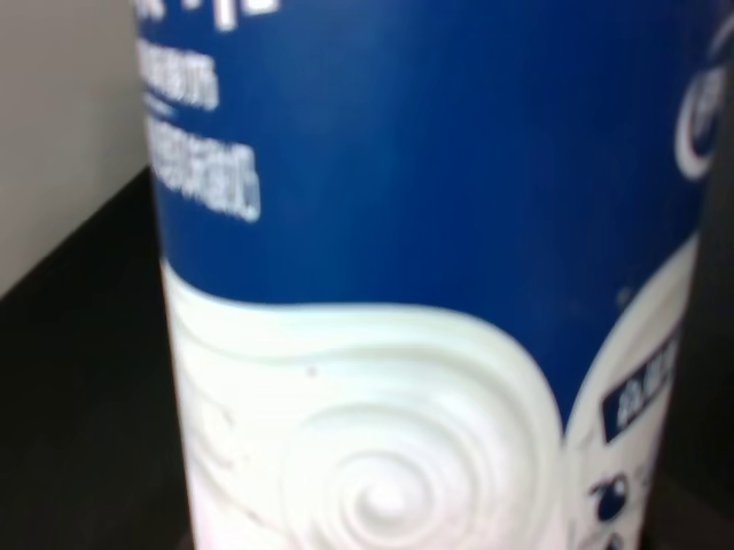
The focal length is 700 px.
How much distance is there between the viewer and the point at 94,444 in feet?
1.468

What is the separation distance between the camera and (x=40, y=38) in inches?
22.39

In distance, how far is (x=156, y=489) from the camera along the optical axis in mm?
432
